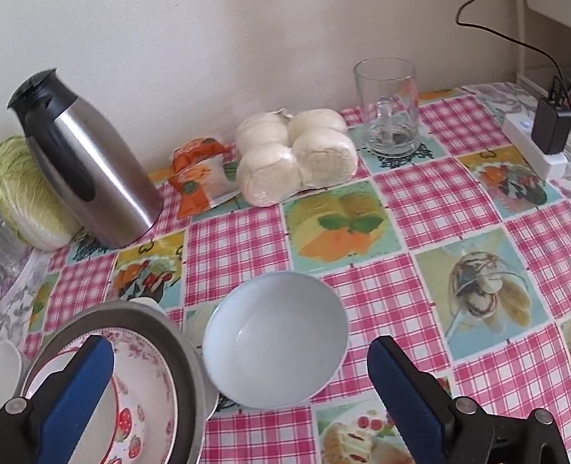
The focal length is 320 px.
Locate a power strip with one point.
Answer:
(532,150)

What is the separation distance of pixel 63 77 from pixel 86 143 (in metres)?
0.213

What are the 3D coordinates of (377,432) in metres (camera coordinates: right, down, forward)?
(0.078, 0.154, 0.209)

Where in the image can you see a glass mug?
(388, 109)

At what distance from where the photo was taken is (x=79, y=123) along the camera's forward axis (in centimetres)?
31.6

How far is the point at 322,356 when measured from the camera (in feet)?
0.756

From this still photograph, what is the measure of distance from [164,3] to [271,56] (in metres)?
0.193

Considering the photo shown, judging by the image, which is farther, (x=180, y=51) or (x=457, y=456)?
(x=180, y=51)

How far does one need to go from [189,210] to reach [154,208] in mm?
82

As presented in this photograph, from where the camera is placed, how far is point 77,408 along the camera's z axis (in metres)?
0.068

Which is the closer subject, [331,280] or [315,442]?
[315,442]

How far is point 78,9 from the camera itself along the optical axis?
0.329 meters

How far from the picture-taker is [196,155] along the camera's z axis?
1.513 feet

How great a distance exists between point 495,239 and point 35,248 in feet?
2.385

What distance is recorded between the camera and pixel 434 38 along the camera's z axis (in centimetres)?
46.7

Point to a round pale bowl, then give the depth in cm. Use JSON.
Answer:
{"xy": [276, 339], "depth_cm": 25.8}

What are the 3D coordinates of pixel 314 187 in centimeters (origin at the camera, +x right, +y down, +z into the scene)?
(3.7, -5.4, 39.3)

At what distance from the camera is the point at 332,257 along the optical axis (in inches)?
12.94

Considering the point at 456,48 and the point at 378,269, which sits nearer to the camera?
the point at 378,269

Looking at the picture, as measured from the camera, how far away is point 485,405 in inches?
7.72
